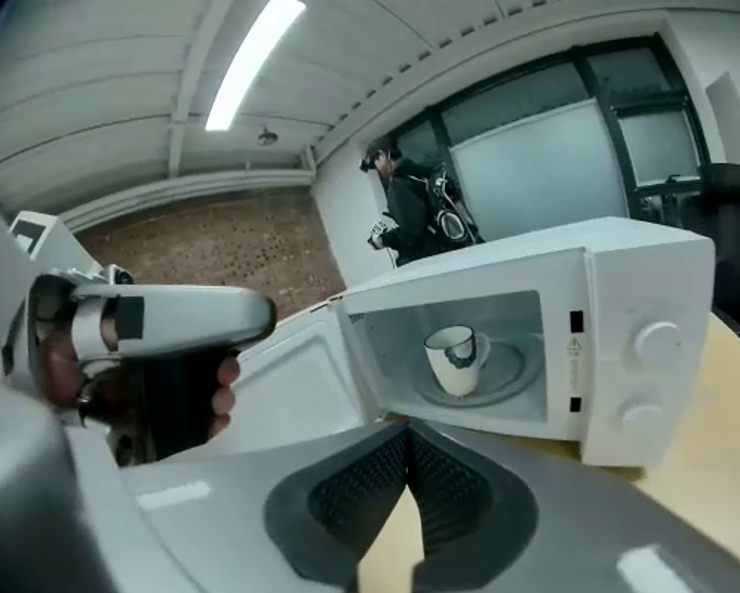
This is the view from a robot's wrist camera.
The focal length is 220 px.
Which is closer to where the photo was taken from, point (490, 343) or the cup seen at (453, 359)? the cup seen at (453, 359)
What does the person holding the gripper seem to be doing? They seem to be putting a mug into a microwave or taking it out.
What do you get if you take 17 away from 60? Taking 17 away from 60 leaves 43.
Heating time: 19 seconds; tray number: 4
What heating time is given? 19 seconds.
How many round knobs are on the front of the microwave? There are two round knobs.
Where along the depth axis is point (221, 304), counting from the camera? 9.7 centimetres
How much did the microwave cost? Can't tell from the photo.
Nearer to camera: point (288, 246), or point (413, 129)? point (413, 129)
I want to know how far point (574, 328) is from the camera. 15.2 centimetres
